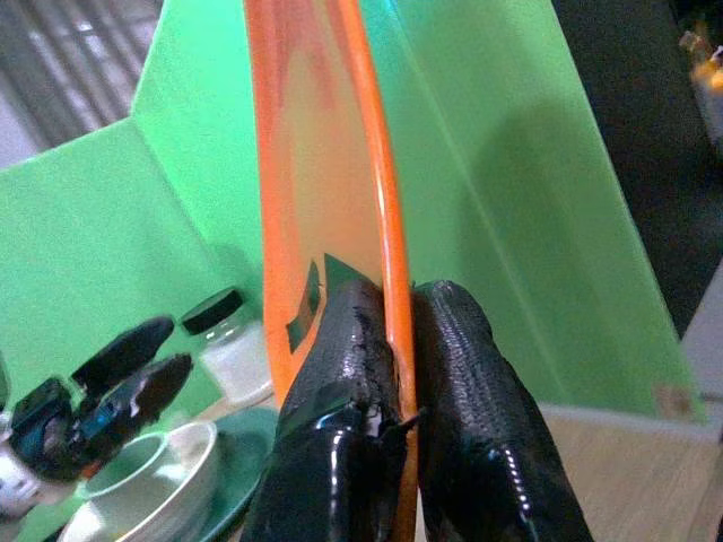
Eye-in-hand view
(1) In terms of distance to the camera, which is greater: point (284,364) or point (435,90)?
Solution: point (435,90)
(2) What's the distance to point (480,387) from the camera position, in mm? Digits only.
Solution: 61
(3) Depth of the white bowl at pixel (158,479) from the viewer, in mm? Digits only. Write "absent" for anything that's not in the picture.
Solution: 410
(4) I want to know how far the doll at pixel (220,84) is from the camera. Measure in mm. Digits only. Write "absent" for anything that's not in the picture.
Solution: absent
